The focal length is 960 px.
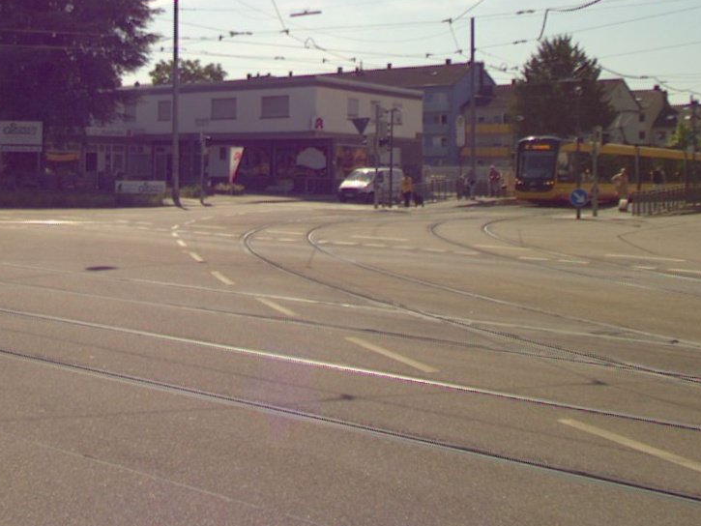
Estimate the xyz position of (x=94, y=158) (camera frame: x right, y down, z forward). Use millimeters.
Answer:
(-17469, -6777, 64023)

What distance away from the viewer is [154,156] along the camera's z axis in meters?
67.7

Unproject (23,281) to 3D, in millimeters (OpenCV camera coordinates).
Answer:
(-4392, 288, 12603)

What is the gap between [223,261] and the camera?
16.8 metres

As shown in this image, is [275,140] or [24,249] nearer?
[24,249]

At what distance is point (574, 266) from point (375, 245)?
541 cm

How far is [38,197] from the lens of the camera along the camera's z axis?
40.9 meters

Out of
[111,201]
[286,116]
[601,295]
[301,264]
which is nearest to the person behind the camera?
[601,295]

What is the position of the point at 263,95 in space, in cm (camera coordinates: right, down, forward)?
(-540, -1013, 5992)

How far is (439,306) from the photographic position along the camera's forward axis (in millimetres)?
11777

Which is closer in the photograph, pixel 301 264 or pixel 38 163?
pixel 301 264

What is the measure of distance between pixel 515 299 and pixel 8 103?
43114mm

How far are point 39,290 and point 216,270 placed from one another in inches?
150

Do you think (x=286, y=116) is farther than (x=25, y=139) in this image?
Yes

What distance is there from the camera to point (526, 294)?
43.7ft

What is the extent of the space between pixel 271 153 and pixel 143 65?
15.4 meters

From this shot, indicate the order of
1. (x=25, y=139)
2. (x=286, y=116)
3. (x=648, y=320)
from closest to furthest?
(x=648, y=320), (x=25, y=139), (x=286, y=116)

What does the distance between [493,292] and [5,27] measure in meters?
38.4

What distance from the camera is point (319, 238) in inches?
973

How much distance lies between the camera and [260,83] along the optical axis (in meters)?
69.7

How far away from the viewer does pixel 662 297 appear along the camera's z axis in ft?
45.5

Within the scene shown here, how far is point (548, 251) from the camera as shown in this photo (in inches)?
877

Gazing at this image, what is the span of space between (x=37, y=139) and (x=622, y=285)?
39954 mm
